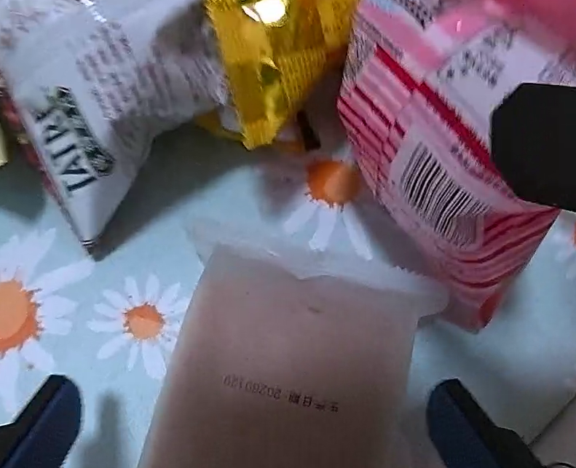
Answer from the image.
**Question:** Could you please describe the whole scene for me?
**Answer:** A translucent packet with pinkish-brown contents and a printed code lies at the front on a pale blue, daisy-patterned surface. Behind it are a whitish bag, a shiny gold wrapper and a pink-and-red striped package with a barcode. Black parts that look like a gripper show at the edges of the view.

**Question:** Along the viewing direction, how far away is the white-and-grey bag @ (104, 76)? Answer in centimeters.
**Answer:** 12.8

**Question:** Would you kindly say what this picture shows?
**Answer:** It shows several packets lying on a pale blue surface with a daisy pattern, with black gripper parts at the edges.

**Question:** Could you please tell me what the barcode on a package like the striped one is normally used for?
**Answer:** It is normally scanned to identify the product, for example at a shop checkout.

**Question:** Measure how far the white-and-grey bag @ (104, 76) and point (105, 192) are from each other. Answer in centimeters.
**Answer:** 4.1

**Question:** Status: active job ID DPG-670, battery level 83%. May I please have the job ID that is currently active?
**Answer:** DPG-670

